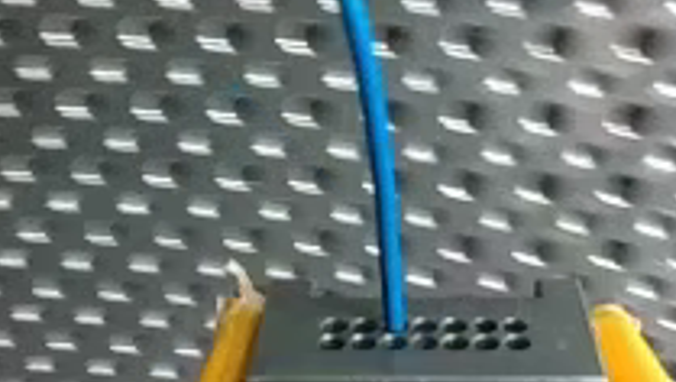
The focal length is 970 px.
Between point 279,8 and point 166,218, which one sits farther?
point 166,218

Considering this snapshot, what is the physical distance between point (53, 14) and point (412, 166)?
0.320ft

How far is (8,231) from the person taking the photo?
0.947 ft

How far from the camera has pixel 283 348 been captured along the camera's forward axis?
0.113 m

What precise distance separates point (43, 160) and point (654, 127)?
0.534 feet

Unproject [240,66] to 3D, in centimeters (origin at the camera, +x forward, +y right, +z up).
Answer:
(24.7, -2.4, 3.1)

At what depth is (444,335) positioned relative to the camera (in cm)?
11.3

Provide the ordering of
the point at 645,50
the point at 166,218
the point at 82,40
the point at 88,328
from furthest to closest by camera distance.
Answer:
the point at 88,328 → the point at 166,218 → the point at 82,40 → the point at 645,50

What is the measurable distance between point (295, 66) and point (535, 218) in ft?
0.242

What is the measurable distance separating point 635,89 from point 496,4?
3.9cm

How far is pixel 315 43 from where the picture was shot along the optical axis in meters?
0.241

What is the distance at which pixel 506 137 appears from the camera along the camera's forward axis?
0.797 feet

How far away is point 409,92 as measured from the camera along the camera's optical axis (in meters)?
0.241

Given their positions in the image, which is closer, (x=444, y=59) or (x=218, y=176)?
(x=444, y=59)

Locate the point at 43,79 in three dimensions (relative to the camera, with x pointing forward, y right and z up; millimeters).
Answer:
(260, -76, 29)

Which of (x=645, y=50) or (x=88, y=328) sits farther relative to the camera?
(x=88, y=328)

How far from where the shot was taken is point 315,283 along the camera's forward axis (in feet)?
0.912

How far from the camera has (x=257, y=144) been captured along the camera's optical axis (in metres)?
0.259

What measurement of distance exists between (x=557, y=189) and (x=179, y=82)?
0.332 feet

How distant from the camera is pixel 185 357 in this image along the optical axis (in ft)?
0.990

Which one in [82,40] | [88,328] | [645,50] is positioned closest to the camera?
[645,50]

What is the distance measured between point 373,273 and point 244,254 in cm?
3.7

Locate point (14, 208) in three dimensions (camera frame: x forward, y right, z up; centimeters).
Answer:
(28.4, -9.1, -0.5)
